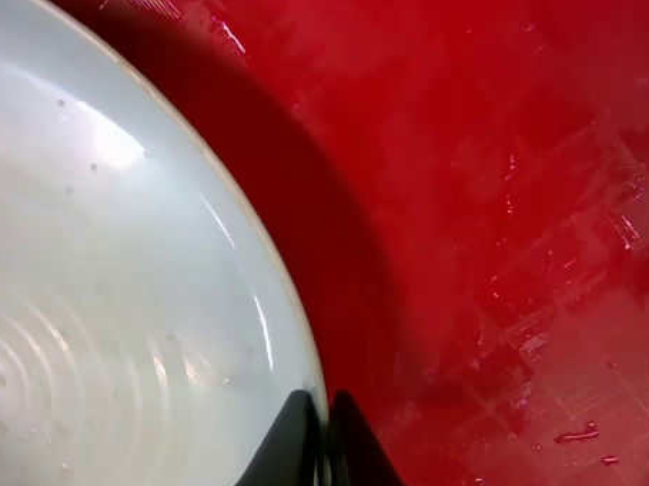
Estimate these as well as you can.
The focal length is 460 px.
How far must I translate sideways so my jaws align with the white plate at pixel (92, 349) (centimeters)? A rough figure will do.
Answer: About 5 cm left, I think.
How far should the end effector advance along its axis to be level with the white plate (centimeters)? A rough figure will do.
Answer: 1 cm in the pointing direction.
